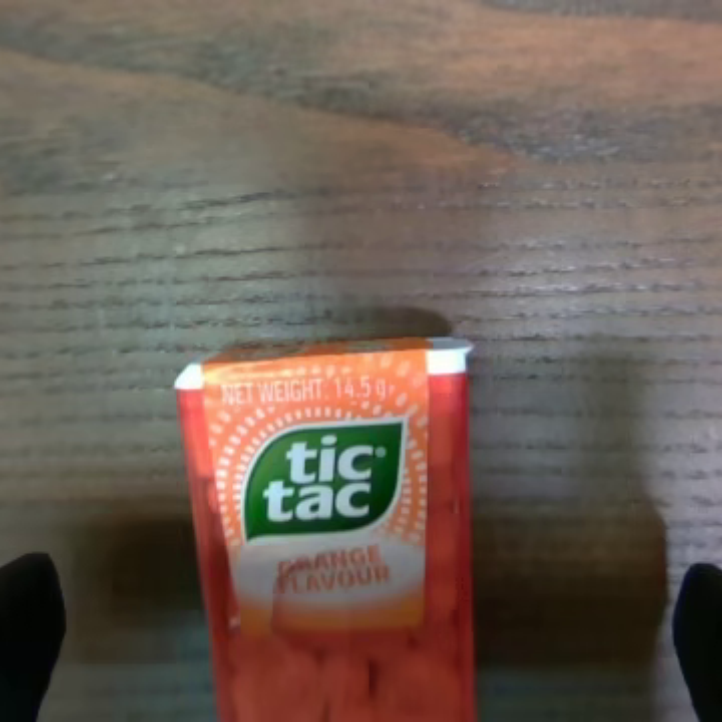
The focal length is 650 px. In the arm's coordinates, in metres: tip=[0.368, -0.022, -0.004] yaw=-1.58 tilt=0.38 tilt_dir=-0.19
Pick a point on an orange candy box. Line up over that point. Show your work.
Orange candy box: pixel (327, 532)
Going straight down, the gripper lands at: (356, 603)
Error right in the image ≈ -0.004 m
Error up in the image ≈ 0.015 m
Image right, in the arm's axes = (cos(yaw), sin(yaw)) = (cos(-1.58), sin(-1.58)) = (-0.009, -1.000)
Image up, in the arm's axes = (-sin(yaw), cos(yaw)) = (1.000, -0.009)
Move = error right × image right + error up × image up = -0.004 × (-0.009, -1.000) + 0.015 × (1.000, -0.009) = (0.015, 0.004) m
New position = tip + move = (0.368, -0.022) + (0.015, 0.004) = (0.383, -0.018) m
Distance to move = √(0.015² + 0.004²) = 0.016 m
Lined up already (within 0.02 m)? 0.016 < 0.02, so yes
